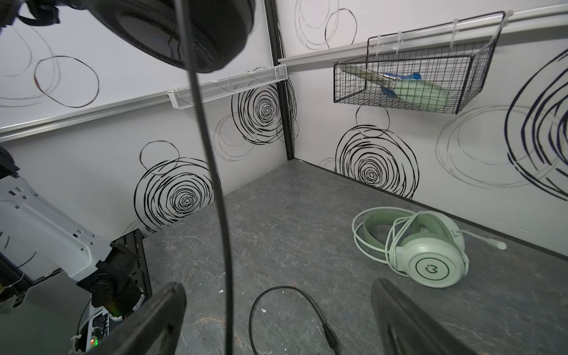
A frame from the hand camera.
The mint headset @ (430,261) is more remote from the camera than pixel (386,318) by 0.287 metres.
Pixel (272,12) is more remote from the camera than pixel (373,117) by 0.119 metres.
Pixel (298,128) is more remote from the camera than pixel (507,116) by 0.557 metres.
Pixel (110,91) is more remote from the camera than pixel (512,152) by 0.133 metres.
The distance separating pixel (272,12) and the mint headset @ (430,261) is roughly 0.919 metres.
Between pixel (298,128) and pixel (110,91), the distance is 0.715 metres.
